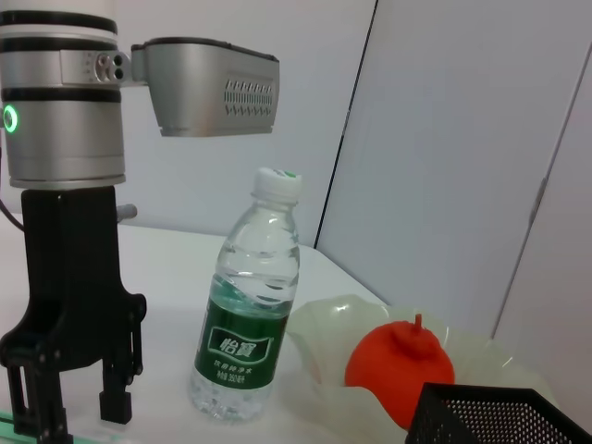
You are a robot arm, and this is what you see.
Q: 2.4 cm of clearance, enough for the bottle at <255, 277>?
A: No.
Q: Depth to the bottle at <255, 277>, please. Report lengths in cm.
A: 37.6 cm.
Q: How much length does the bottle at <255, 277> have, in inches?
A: 7.0 in.
